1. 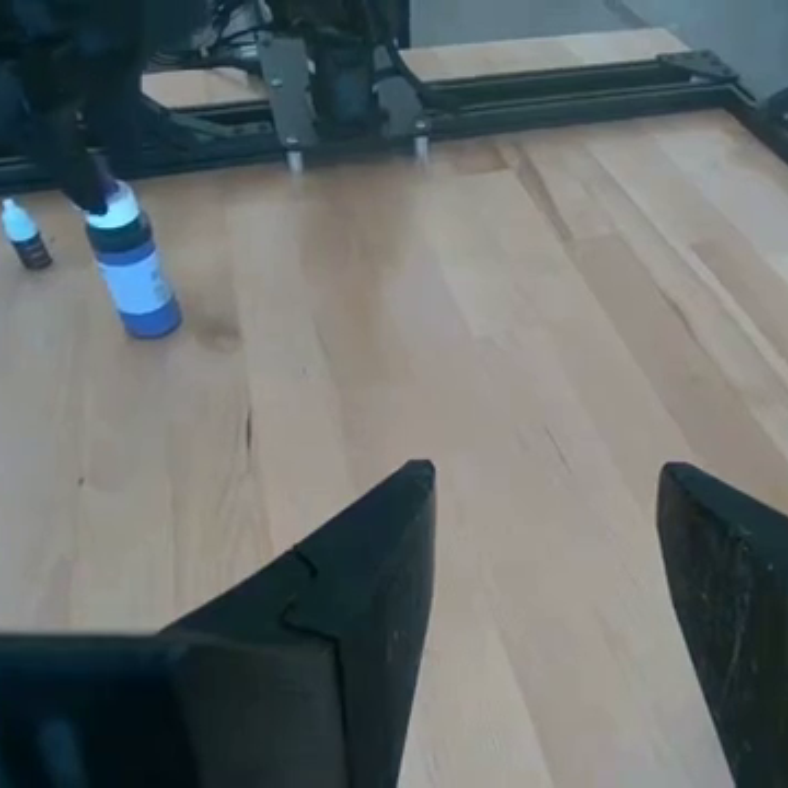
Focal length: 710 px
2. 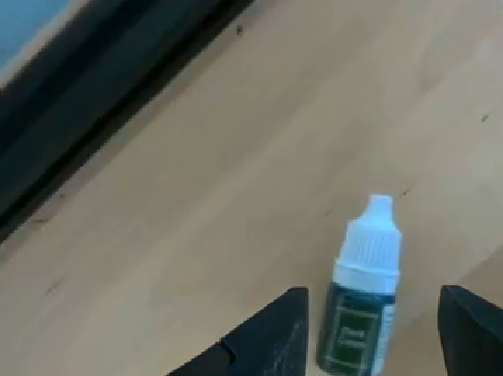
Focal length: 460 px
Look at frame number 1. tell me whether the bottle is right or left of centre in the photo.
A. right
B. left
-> B
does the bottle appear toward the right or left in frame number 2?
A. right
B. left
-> A
